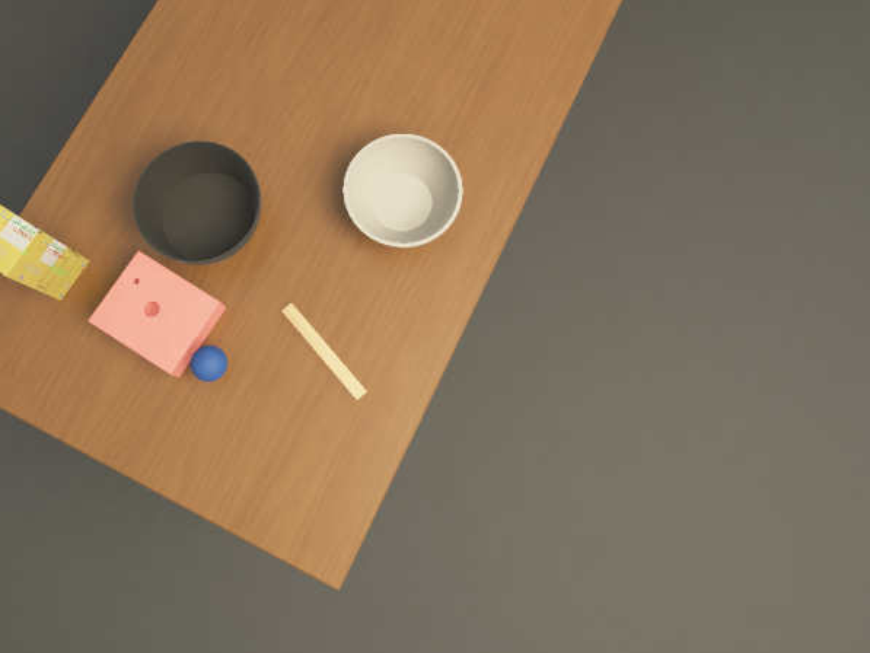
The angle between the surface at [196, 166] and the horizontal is 71 deg.
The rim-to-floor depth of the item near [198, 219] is 2.5 inches.
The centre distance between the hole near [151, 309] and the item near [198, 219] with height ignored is 5.3 inches.
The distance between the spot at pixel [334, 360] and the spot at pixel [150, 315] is 8.8 inches.
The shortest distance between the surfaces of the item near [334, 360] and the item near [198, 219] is 3.5 inches.
